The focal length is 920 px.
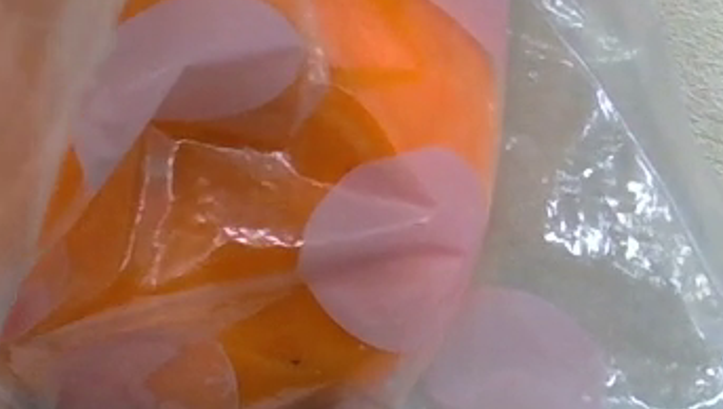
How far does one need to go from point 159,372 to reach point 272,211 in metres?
0.022

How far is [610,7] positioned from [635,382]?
0.064 m

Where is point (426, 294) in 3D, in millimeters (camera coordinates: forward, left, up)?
(110, -7, -10)

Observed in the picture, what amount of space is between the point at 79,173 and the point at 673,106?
0.105 metres

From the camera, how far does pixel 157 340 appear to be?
0.328ft

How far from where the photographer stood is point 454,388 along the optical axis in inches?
6.54

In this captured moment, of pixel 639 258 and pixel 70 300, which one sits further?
pixel 639 258

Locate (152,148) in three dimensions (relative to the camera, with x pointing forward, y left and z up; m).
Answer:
(0.097, 0.023, 0.006)

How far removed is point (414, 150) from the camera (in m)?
0.106

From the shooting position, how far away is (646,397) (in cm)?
17.1

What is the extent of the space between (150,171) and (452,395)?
0.087 metres

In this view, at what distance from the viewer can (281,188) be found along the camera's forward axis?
0.333ft

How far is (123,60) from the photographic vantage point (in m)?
0.094

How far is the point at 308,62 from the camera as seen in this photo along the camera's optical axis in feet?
0.328

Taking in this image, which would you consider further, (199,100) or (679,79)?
(679,79)

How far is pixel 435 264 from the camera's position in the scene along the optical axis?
0.360 feet

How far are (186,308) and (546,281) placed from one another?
0.083 m

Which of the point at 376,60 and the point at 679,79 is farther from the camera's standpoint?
the point at 679,79

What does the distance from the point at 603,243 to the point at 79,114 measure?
0.102 m

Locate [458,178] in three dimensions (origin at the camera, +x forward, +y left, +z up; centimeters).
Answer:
(11.1, -1.1, 0.3)

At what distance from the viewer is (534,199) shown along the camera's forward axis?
0.532 feet
